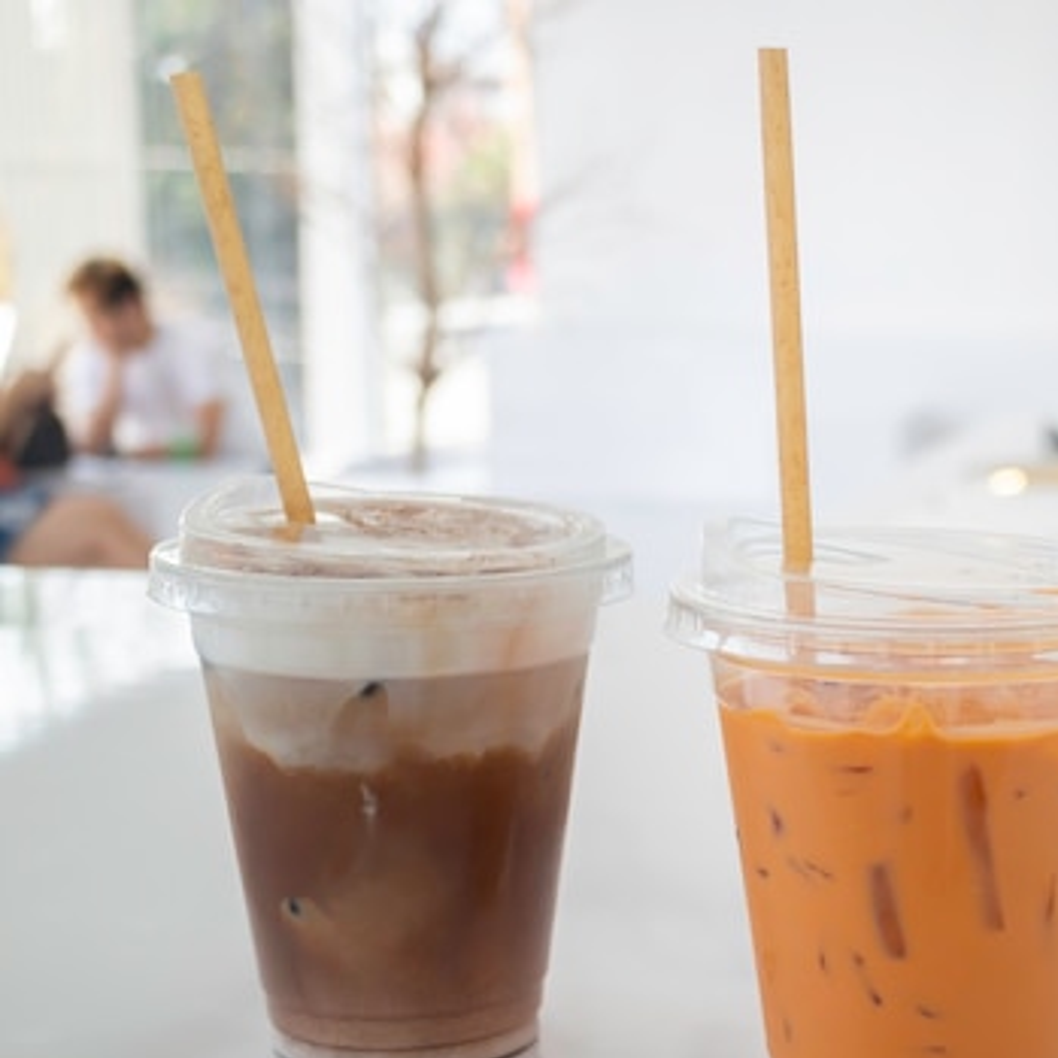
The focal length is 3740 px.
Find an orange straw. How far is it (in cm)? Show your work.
Pixel: (783, 304)
Endpoints: (771, 50), (801, 571)
Apparent span = √((801 − 771)² + (571 − 50)²) = 522 px
True span ≈ 10.4 cm
Distance = focal length × true span ÷ apparent span = 3740 × 10.4 ÷ 522 = 74.5 cm
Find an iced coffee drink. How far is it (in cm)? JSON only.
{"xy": [923, 816], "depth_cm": 73.0}
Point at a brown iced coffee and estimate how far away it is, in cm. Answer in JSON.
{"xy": [395, 756], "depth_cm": 77.0}
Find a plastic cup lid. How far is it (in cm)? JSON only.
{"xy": [923, 604], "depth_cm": 74.2}
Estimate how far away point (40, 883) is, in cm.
93.9
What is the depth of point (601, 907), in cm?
92.2
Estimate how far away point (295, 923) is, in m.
0.783
